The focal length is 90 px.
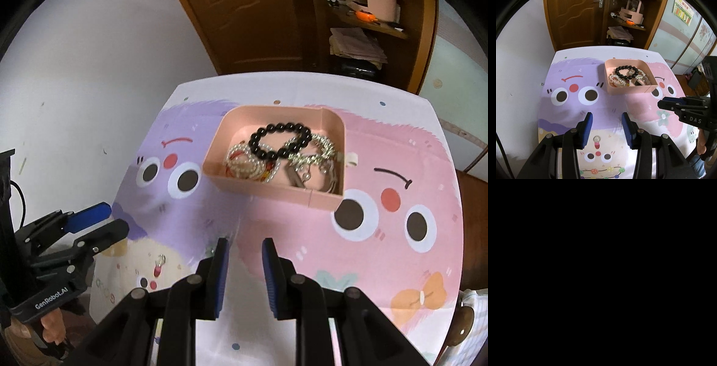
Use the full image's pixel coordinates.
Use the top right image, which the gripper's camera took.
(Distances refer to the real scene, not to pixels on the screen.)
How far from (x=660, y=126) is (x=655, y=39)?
2.967ft

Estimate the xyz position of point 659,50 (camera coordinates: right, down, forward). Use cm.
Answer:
(66.8, -54.3, 81.8)

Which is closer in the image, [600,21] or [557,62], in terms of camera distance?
[557,62]

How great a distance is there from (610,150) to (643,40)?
39.59 inches

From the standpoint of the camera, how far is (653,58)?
41.7 centimetres

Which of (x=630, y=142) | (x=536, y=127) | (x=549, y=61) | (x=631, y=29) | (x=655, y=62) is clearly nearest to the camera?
(x=630, y=142)

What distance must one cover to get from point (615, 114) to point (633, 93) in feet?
0.32

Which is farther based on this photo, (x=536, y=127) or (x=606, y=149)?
(x=536, y=127)

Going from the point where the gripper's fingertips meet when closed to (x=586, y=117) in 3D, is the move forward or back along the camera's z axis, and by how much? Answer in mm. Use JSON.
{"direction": "back", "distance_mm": 25}

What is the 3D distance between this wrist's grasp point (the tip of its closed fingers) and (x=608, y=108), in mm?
121

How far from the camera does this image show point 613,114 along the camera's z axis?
243mm

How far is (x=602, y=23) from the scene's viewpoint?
0.96 meters

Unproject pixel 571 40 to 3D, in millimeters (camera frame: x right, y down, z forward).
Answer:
(-568, -877, 1125)

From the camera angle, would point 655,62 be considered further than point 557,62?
Yes

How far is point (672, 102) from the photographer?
12.2 cm

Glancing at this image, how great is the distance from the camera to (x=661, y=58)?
1.455 feet

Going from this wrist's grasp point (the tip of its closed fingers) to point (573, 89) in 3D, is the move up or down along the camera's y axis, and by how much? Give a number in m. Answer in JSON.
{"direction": "up", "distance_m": 0.049}

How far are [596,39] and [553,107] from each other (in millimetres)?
1368

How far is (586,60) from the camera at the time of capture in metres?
0.34

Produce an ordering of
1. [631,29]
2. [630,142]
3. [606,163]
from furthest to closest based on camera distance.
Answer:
[631,29], [606,163], [630,142]

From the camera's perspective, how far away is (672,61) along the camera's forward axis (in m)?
1.00

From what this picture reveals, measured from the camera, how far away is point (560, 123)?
0.21 metres

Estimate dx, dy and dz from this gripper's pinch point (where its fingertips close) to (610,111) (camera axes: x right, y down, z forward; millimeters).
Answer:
(14, 18, 117)

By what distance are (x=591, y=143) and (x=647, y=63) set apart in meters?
0.43

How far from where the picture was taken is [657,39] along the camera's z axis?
2.203 feet

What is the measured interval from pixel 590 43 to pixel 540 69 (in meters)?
0.91

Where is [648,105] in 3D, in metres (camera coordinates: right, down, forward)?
(0.146, 0.040, 0.268)
